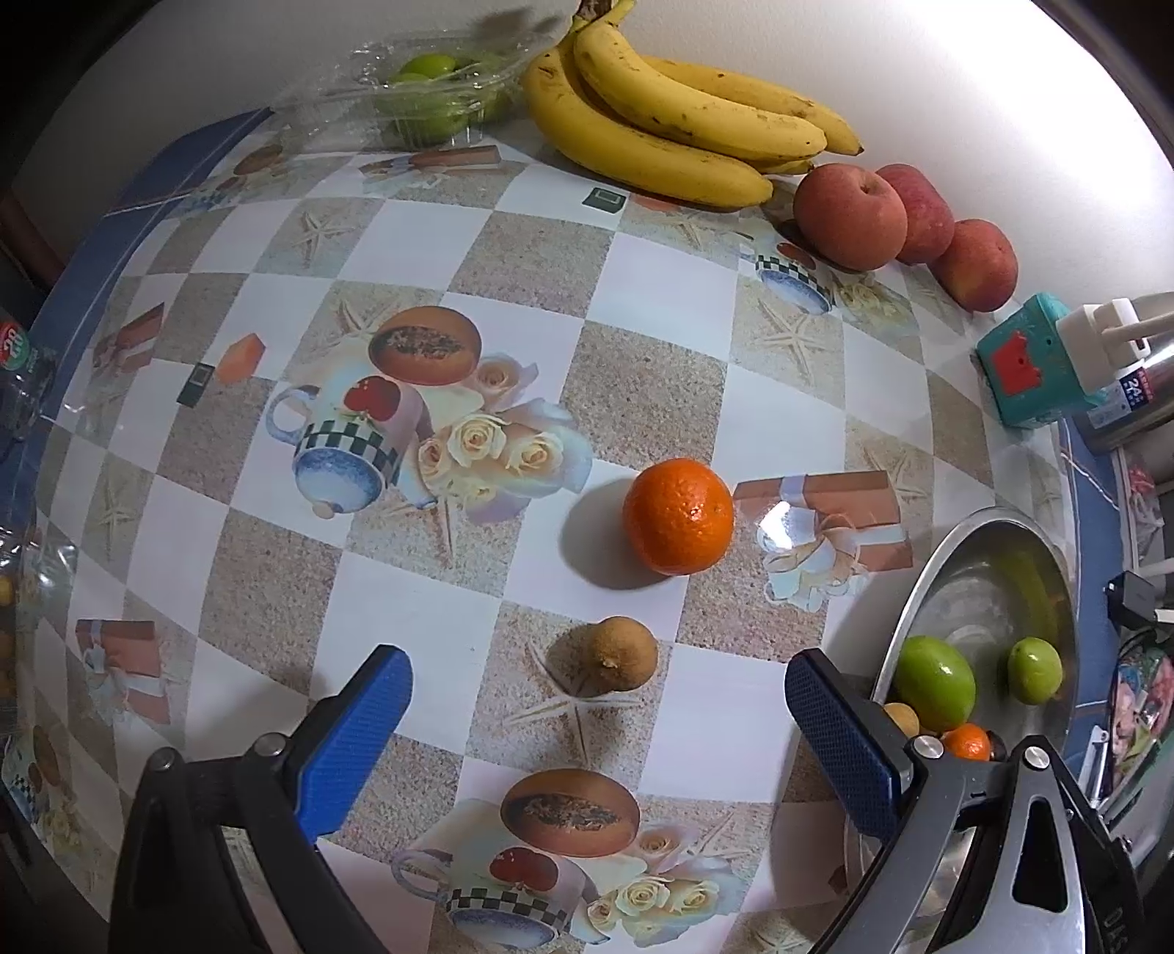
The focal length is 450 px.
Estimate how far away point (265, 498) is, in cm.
15.6
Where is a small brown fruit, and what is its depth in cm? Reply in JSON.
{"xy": [604, 655], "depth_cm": 14.1}
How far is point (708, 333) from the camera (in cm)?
19.3
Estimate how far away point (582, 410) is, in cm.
18.0
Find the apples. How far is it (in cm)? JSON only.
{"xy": [852, 217], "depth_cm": 18.2}
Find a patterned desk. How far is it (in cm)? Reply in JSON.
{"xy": [529, 257], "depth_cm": 19.1}
